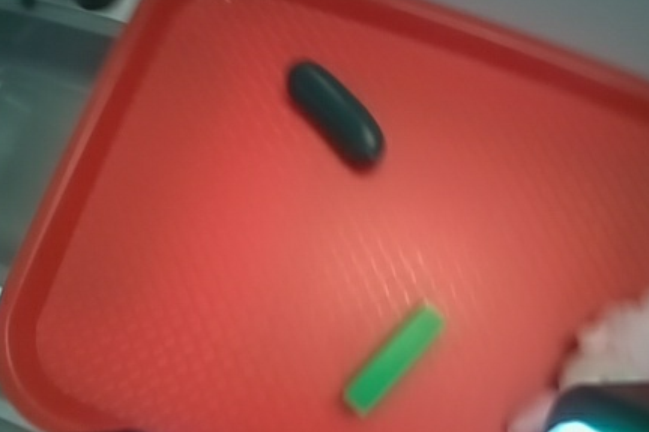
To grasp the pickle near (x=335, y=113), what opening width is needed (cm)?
2.9 cm
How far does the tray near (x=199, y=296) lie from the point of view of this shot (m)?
0.271 m
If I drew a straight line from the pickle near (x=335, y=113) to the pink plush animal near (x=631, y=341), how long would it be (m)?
0.199 m
